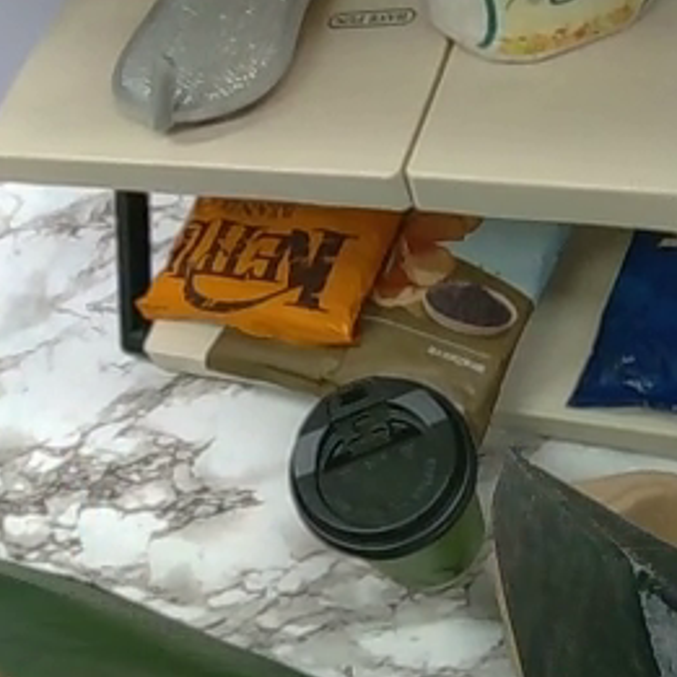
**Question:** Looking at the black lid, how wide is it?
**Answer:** That'd be about 86 mm.

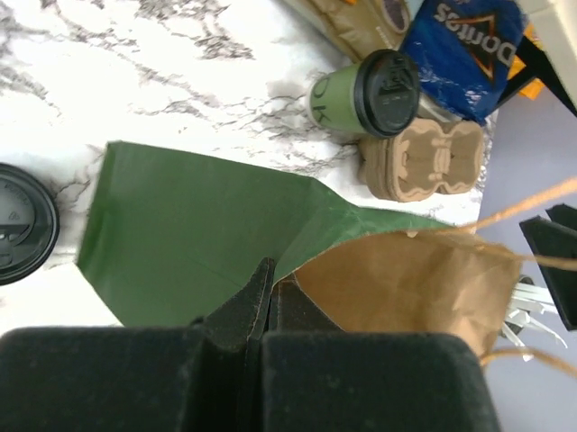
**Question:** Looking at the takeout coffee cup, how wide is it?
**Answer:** That'd be about 79 mm.

